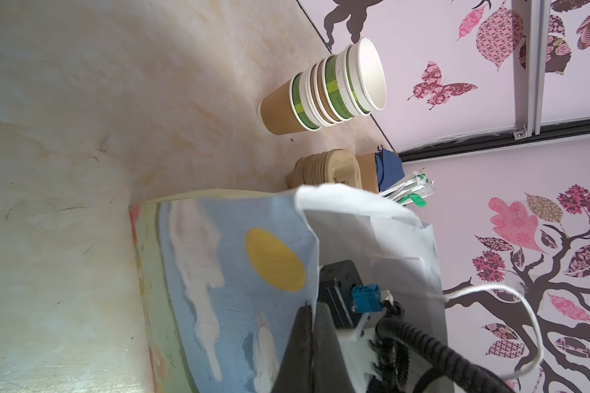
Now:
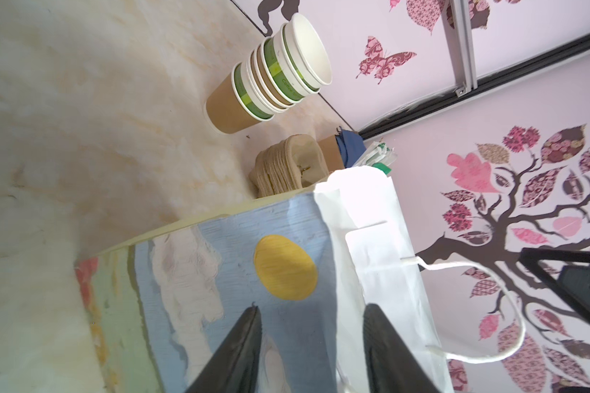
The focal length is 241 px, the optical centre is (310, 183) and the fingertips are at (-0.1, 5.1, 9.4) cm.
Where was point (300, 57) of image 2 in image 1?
[358, 80]
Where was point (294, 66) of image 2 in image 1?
[351, 88]
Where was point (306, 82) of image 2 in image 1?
[359, 104]
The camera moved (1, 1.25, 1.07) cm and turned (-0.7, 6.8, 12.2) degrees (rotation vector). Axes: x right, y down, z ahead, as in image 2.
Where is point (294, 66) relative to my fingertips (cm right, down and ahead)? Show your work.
In image 1: (351, 88)
Lens distortion: small, but non-square pixels can throw off triangulation
Estimated depth: about 28.9 cm
Right of the camera: about -1.9 cm
Down from the camera: about -13.1 cm
Offset = (right, down, depth) - fingertips = (-1.9, -13.1, 28.9) - (-0.1, 5.1, 9.4) = (-1.8, -18.2, 19.5) cm
Would closing now pinch that exact spot? no
